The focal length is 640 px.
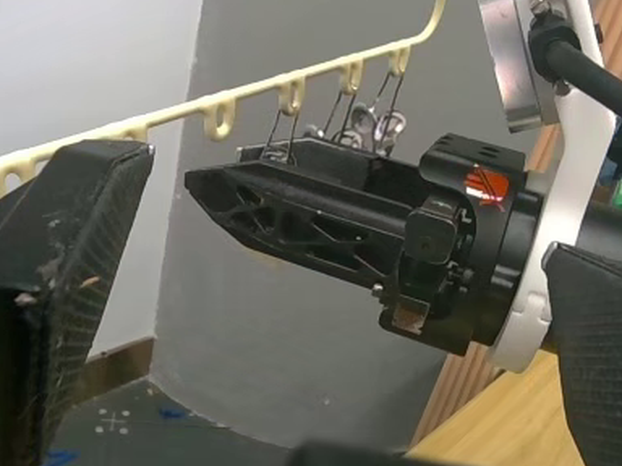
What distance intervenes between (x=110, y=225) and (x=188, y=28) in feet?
2.985

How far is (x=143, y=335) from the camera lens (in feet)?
3.466

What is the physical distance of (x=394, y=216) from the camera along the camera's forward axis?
0.168 meters

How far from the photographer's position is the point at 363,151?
0.196m

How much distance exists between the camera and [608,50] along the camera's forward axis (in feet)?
1.360

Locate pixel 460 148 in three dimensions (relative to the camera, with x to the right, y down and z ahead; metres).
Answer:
(0.044, -0.024, 0.181)

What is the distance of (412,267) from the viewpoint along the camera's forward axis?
6.58 inches

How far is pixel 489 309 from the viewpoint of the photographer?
17.3cm

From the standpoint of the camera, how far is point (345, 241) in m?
0.171

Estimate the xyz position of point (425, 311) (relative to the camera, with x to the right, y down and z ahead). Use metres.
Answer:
(0.031, 0.021, 0.172)

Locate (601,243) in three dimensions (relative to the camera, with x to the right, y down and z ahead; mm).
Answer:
(79, 3, 171)

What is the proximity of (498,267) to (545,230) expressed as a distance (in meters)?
0.016

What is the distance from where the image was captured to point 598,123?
155mm

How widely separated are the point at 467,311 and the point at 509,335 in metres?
0.013

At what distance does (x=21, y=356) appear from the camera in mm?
68

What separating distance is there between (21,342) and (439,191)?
0.125m

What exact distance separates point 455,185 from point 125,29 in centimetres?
80.9
